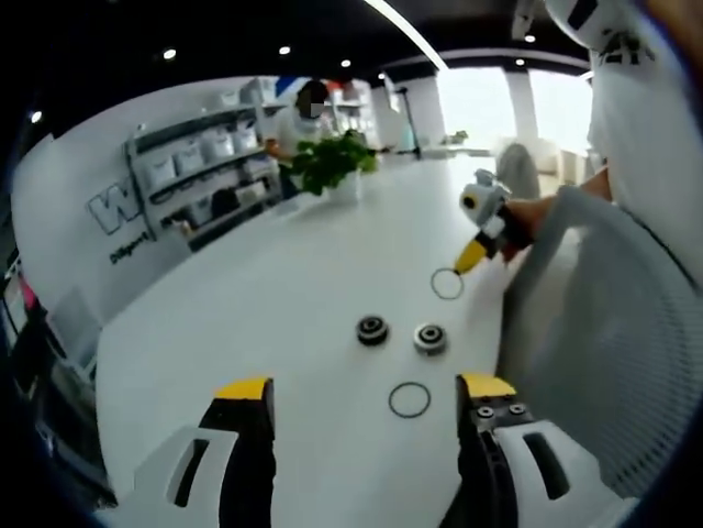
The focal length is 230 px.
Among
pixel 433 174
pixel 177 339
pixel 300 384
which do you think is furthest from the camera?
pixel 433 174

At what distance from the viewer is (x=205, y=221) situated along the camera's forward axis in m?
1.946

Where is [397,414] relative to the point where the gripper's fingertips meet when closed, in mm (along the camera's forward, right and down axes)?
(90, 35, 89)

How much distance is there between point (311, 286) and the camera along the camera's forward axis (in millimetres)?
451

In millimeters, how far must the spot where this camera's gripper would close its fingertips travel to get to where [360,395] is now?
144

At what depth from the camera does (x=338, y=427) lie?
0.204m

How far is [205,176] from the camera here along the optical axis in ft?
7.001

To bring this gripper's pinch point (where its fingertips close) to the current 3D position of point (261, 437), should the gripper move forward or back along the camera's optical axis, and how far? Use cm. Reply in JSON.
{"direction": "back", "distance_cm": 4.9}

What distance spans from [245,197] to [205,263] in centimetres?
185.3

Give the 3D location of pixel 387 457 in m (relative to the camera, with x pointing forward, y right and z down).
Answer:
(0.166, 0.026, 0.175)

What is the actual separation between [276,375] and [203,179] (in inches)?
108.60

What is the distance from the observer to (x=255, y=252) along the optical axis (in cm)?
69.9

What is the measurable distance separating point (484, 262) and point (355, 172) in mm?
656

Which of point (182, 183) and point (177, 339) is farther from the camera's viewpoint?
point (182, 183)

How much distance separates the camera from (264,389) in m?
0.092

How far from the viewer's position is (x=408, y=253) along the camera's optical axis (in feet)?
1.589

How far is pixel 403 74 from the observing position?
12.629 ft

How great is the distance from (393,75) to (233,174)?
4313 mm

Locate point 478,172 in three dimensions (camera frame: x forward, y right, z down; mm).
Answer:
(323, 194, -159)

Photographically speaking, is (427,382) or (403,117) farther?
(403,117)

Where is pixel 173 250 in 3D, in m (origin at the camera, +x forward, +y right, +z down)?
(0.956, -0.994, -0.104)

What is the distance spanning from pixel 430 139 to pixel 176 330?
17.744 ft

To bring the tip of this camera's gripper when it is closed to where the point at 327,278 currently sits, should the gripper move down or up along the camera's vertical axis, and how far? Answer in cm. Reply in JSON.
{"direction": "up", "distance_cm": 4.0}

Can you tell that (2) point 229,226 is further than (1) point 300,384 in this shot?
Yes

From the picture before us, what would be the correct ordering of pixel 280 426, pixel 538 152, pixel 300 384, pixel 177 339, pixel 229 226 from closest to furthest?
pixel 280 426 → pixel 300 384 → pixel 177 339 → pixel 229 226 → pixel 538 152

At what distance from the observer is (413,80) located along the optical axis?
3.885 metres

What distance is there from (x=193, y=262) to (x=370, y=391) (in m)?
0.932
